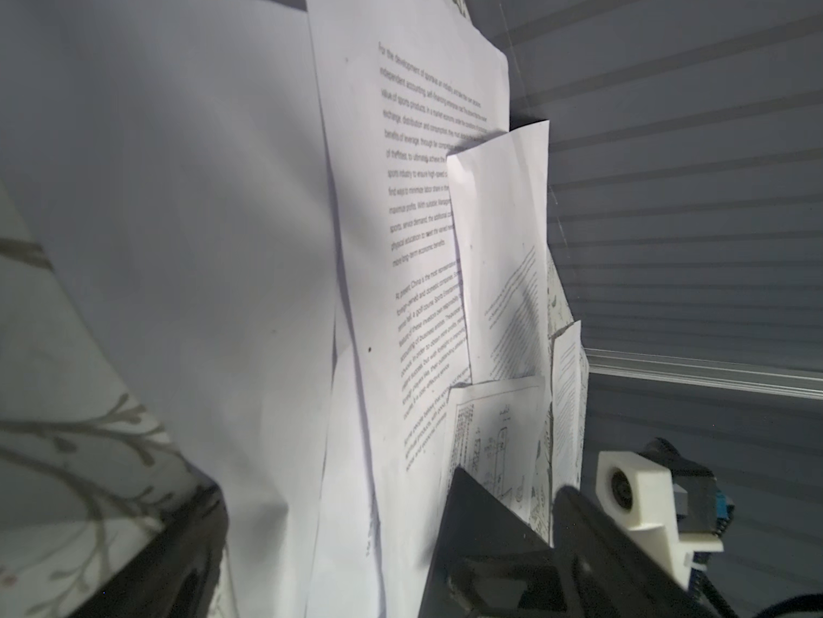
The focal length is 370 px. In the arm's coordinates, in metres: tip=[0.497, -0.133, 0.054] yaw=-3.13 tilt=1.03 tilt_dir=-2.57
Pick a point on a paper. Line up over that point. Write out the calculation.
Paper: at (140, 103)
Where the gripper would land: (288, 473)
Offset right in the image ≈ -0.043 m
Offset up in the image ≈ 0.091 m
Image right, in the arm's axes = (cos(yaw), sin(yaw)) = (cos(-3.13), sin(-3.13)) = (-1.000, -0.012)
Image up, in the arm's axes = (-sin(yaw), cos(yaw)) = (0.012, -1.000)
Move = offset right × image right + offset up × image up = -0.043 × (-1.000, -0.012) + 0.091 × (0.012, -1.000) = (0.044, -0.090) m
Target = tip + move = (0.497, -0.133) + (0.044, -0.090) = (0.541, -0.223) m
Length of the move = √(0.044² + (-0.090)²) = 0.100 m
Already lined up (within 0.02 m)? 0.100 ≥ 0.02, so no
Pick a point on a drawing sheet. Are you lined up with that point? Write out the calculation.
Drawing sheet: at (497, 413)
Where the gripper would land: (288, 473)
Offset right in the image ≈ 0.202 m
Offset up in the image ≈ -0.028 m, after correcting for the viewing angle (in raw pixels, the point is above the landing spot)
Image right, in the arm's axes = (cos(yaw), sin(yaw)) = (cos(-3.13), sin(-3.13)) = (-1.000, -0.012)
Image up, in the arm's axes = (-sin(yaw), cos(yaw)) = (0.012, -1.000)
Move = offset right × image right + offset up × image up = 0.202 × (-1.000, -0.012) + (-0.028) × (0.012, -1.000) = (-0.202, 0.026) m
Target = tip + move = (0.497, -0.133) + (-0.202, 0.026) = (0.295, -0.107) m
Length of the move = √((-0.202)² + 0.026²) = 0.204 m
Lined up (within 0.02 m)? 0.204 ≥ 0.02, so no
